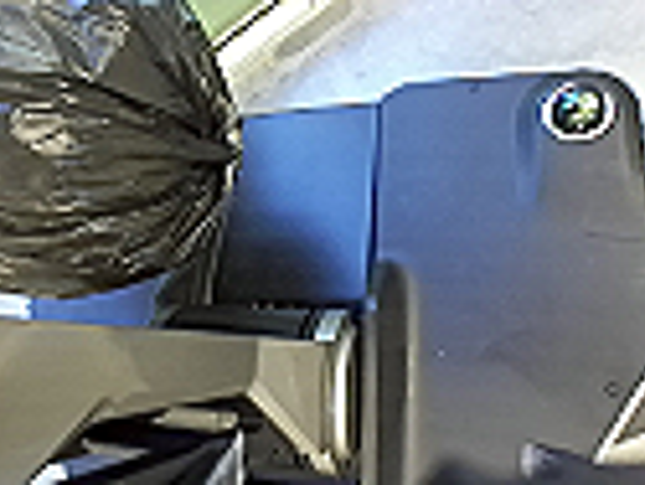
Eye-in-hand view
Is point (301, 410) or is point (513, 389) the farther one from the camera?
point (513, 389)
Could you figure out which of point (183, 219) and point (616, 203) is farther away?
point (616, 203)
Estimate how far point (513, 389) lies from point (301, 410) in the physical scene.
17.6 centimetres
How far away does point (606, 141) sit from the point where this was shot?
38.9 centimetres
